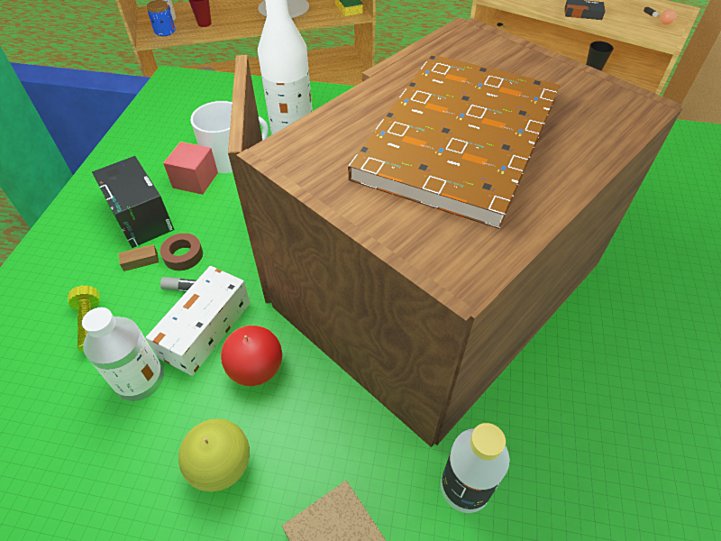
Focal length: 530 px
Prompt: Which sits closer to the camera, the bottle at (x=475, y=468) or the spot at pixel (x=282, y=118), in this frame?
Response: Should be the bottle at (x=475, y=468).

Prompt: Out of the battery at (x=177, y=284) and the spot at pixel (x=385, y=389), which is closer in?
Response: It's the spot at pixel (x=385, y=389).

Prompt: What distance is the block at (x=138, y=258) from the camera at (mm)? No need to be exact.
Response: I'd estimate 779 millimetres.

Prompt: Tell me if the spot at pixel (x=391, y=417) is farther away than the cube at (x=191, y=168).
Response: No.

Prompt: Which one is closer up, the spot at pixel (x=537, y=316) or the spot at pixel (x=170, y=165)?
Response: The spot at pixel (x=537, y=316), I think.

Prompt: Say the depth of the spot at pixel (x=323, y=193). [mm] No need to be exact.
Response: Looks like 498 millimetres.

